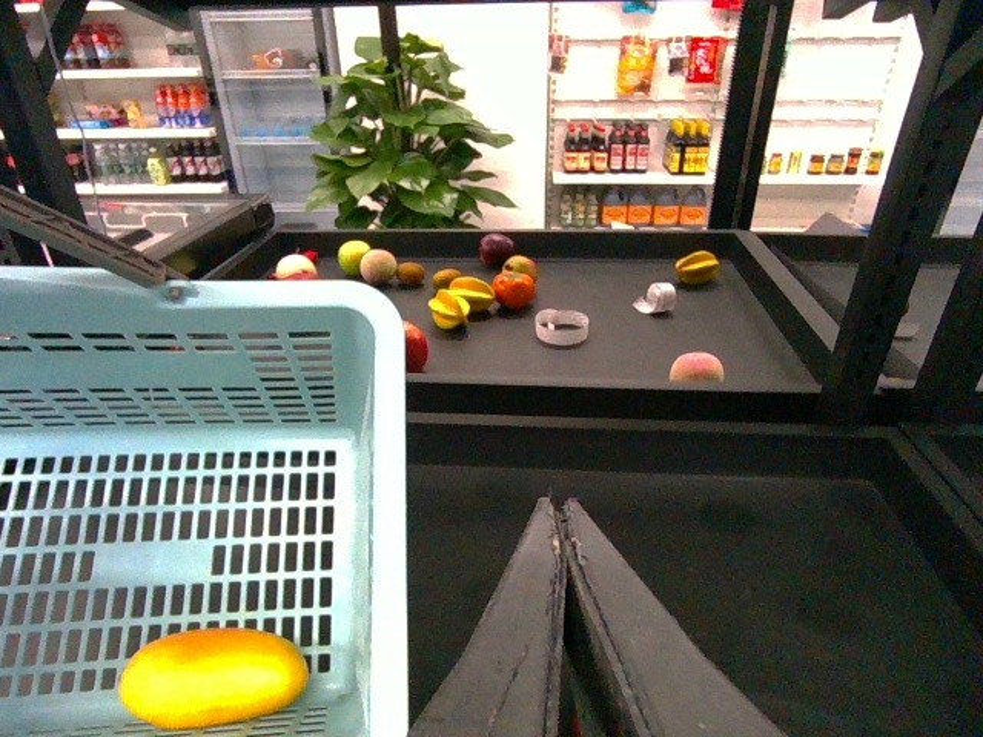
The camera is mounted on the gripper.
1. am i left of the mango
Reply YES or NO.
NO
2. The basket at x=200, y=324 right of the gripper? Reply YES or NO.
NO
3. Report the distance the mango lies ahead of the fingertips along the gripper's heading.
16.5 centimeters
